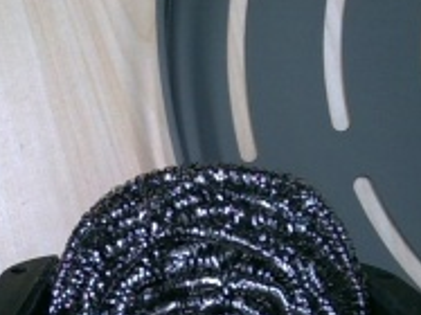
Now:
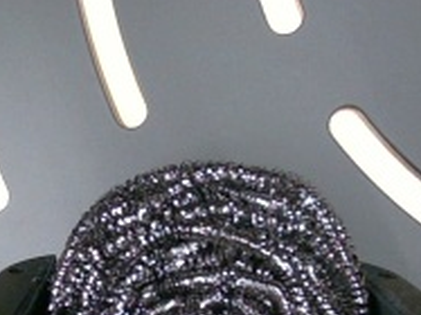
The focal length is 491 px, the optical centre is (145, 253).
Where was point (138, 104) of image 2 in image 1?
[345, 116]
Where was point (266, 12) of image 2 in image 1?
out of view
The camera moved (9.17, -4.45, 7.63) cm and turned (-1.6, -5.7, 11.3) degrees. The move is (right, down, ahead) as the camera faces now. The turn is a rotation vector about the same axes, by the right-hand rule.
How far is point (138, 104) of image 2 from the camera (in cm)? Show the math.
Same point in image 1: (345, 116)
Lens distortion: small
Corrected for the turn = (345, 116) rotated by (1.6, 5.7, -11.3) degrees = (372, 51)
Shift in x = 372 - 138 = 234 px
Pixels from centre = 372 - 145 = 227 px
Depth = (focal length * move right - pixels from centre * move ahead) / shift = (491 * 9.17 - 227 * 7.63) / 234 = (4502.47 - 1732.01) / 234 = 2770.46 / 234 = 11.8 cm
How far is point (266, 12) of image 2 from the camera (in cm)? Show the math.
Same point in image 1: out of view, so can't triangulate
Depth: about 11.1 cm
